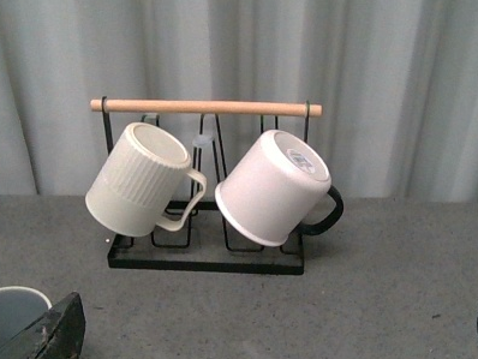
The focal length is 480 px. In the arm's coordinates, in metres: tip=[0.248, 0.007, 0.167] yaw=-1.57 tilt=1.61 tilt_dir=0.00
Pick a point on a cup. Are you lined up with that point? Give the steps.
Cup: pixel (148, 165)
Spot straight below the gripper: below the image
Offset right in the image ≈ -0.093 m
Offset up in the image ≈ 0.343 m
Image right, in the arm's axes = (cos(yaw), sin(yaw)) = (cos(-1.57), sin(-1.57)) = (0.001, -1.000)
Image up, in the arm's axes = (-sin(yaw), cos(yaw)) = (1.000, 0.001)
Move = offset right × image right + offset up × image up = -0.093 × (0.001, -1.000) + 0.343 × (1.000, 0.001) = (0.343, 0.093) m
Target = tip + move = (0.248, 0.007) + (0.343, 0.093) = (0.591, 0.100) m
Length of the move = √(0.343² + 0.093²) = 0.355 m
Lined up (within 0.02 m)? 0.355 ≥ 0.02, so no
